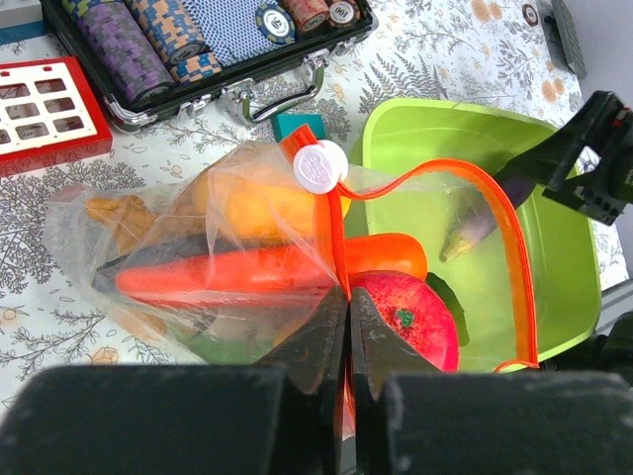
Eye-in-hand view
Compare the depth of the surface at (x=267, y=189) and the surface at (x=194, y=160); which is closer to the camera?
surface at (x=267, y=189)

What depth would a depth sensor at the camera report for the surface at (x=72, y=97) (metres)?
0.315

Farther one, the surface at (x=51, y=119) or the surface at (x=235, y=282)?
surface at (x=51, y=119)

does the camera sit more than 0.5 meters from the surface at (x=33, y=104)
nope

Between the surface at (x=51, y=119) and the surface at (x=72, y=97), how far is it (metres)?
0.022

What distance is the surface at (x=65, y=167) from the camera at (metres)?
0.336

